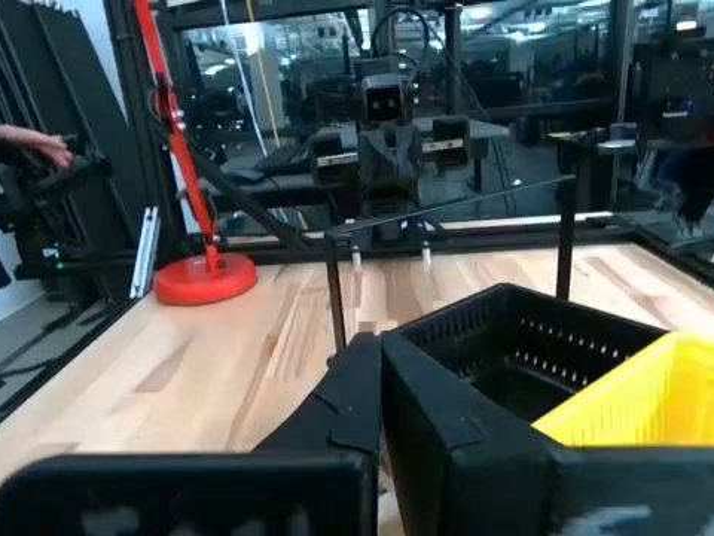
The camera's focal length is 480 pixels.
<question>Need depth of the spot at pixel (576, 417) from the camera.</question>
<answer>The spot at pixel (576, 417) sits about 203 mm away.</answer>
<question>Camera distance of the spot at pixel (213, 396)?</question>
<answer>Its depth is about 440 mm.</answer>
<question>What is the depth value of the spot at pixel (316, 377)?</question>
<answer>Estimated at 462 mm.</answer>
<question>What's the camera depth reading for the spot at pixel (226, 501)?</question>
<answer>It's about 35 mm away.</answer>
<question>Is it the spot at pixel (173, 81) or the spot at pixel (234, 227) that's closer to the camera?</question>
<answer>Pretty sure it's the spot at pixel (173, 81).</answer>
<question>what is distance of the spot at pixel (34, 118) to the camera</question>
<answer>Approximately 2436 mm.</answer>
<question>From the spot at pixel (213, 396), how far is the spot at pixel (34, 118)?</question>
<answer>Somewhere around 2683 mm.</answer>
